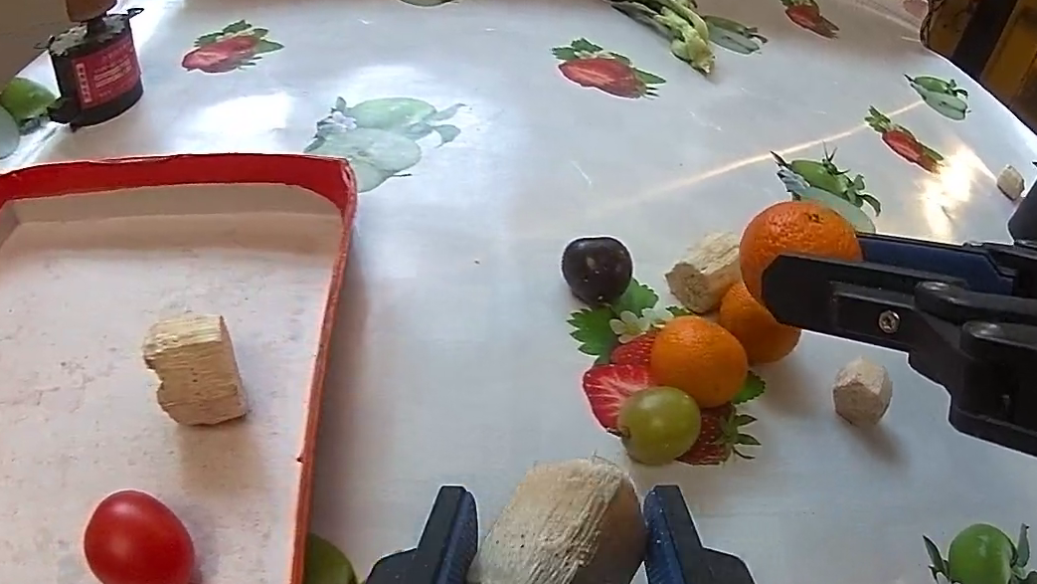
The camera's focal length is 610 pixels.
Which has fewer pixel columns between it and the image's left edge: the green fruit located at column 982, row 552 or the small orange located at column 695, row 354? The small orange.
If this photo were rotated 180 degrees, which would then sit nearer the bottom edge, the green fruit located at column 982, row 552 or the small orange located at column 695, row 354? The small orange.
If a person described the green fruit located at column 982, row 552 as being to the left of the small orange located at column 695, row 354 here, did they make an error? Yes.
